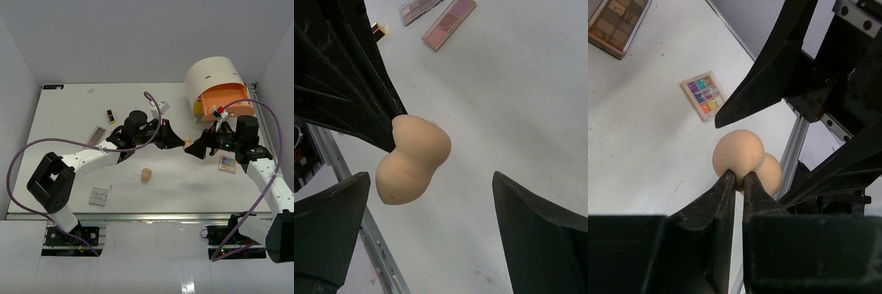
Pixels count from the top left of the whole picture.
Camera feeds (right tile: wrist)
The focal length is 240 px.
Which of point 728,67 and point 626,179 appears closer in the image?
point 626,179

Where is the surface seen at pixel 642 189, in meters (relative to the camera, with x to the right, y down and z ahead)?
(-0.116, 0.054, 0.308)

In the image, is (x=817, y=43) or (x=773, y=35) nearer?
(x=773, y=35)

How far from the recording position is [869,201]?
0.36 metres

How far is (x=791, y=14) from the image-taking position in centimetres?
16.6

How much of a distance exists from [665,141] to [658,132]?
15mm

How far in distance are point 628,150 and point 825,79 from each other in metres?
0.25

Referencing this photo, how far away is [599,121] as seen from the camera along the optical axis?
0.30 meters

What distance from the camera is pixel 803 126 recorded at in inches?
24.19

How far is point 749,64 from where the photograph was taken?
1.752 feet

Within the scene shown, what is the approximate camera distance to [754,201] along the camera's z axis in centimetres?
9.3

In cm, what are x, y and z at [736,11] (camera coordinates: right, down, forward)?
(0.2, -30.9, 54.8)

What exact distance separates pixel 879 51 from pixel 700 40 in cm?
37.0

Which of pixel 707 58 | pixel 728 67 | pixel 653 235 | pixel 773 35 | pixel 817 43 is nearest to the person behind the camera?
pixel 653 235

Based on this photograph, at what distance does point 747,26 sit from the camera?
0.56 m

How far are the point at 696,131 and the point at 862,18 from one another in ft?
0.93

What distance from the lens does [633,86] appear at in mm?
339
